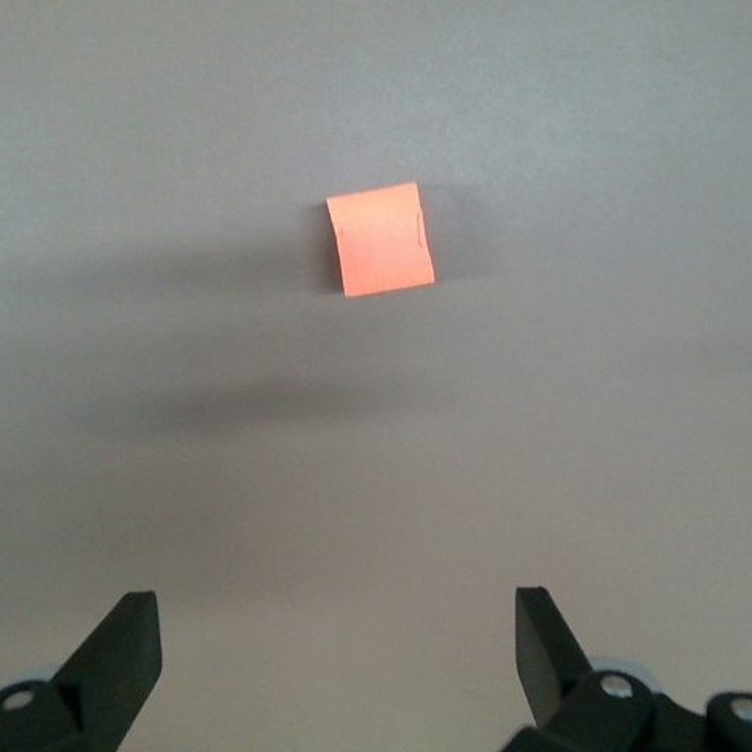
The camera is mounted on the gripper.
(1) For alignment with the orange block, how should the TCP move across and up or down in its own frame in inches? Roughly is fine.
Solution: right by 1 inch and up by 5 inches
(2) How far forward is the orange block, measured from the fingertips along where the gripper points in inches? Roughly is fine.
Solution: 9 inches
